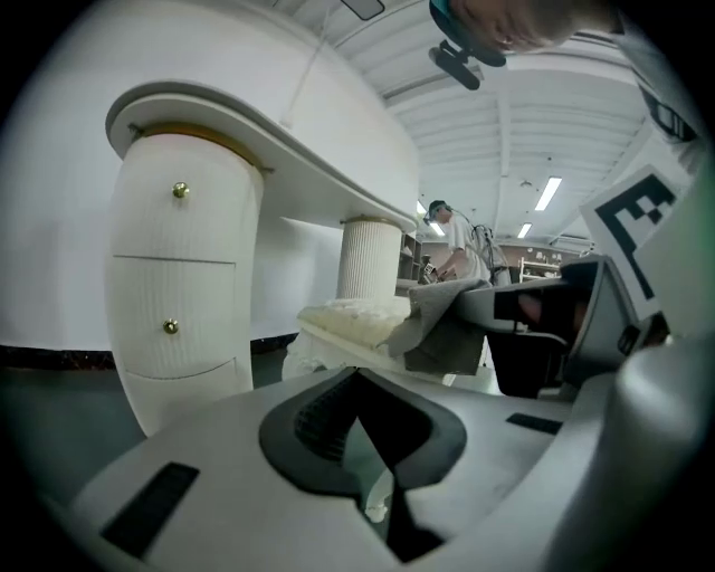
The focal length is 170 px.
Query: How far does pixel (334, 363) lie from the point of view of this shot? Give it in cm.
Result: Its depth is about 23 cm.
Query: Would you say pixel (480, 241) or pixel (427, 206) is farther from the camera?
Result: Pixel (427, 206), I'd say.
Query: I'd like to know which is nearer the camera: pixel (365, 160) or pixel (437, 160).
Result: That would be pixel (365, 160).
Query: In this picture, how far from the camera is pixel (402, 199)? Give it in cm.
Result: Pixel (402, 199) sits about 183 cm away.
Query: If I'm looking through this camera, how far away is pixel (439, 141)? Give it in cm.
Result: I'd say 193 cm.
